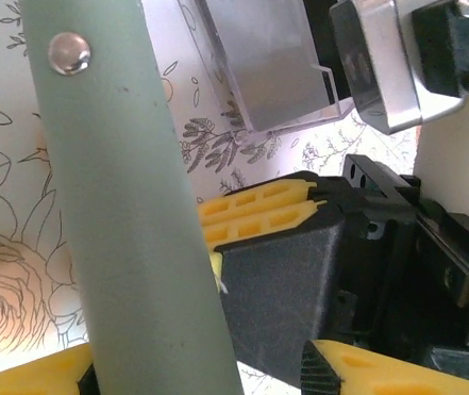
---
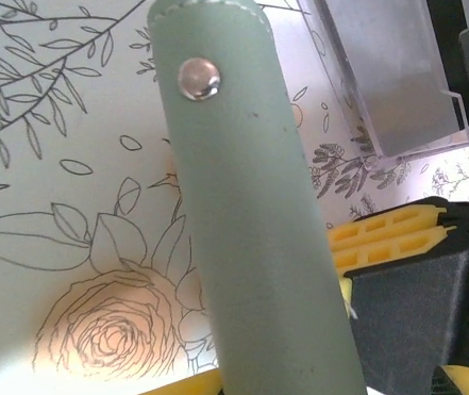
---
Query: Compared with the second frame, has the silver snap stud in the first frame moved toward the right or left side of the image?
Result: Left.
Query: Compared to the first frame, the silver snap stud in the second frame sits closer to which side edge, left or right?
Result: Right.
